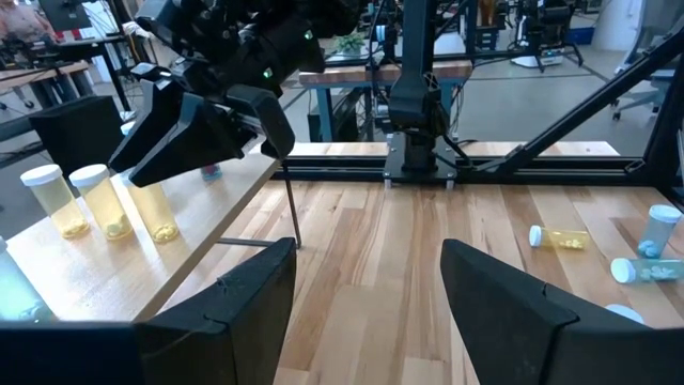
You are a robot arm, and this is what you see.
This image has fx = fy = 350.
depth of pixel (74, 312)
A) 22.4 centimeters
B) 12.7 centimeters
A
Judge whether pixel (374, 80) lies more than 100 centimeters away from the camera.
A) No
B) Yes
B
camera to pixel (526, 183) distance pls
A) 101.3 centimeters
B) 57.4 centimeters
B
